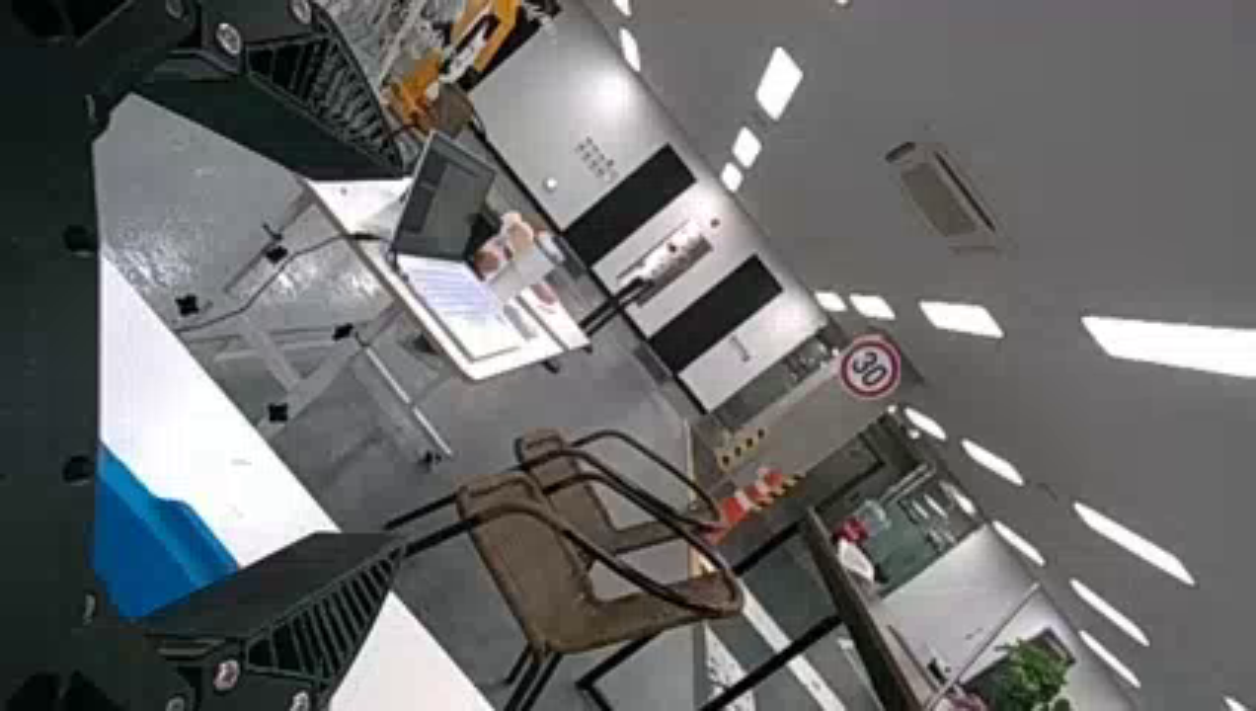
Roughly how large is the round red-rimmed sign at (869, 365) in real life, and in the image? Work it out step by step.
True size ≈ 46.6 cm
Edges: (869, 336), (869, 398)
Size in the image = 398 - 336 = 62 px
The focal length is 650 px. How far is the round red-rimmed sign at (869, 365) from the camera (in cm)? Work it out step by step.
Distance = focal length * true size / size in the image = 650 * 46.6 / 62 = 488.5 cm
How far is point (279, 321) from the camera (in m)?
2.205
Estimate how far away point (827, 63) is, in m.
4.207
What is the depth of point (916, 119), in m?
3.743
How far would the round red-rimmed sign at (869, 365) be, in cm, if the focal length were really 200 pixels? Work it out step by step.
Distance = focal length * true size / size in the image = 200 * 46.6 / 62 = 150.3 cm
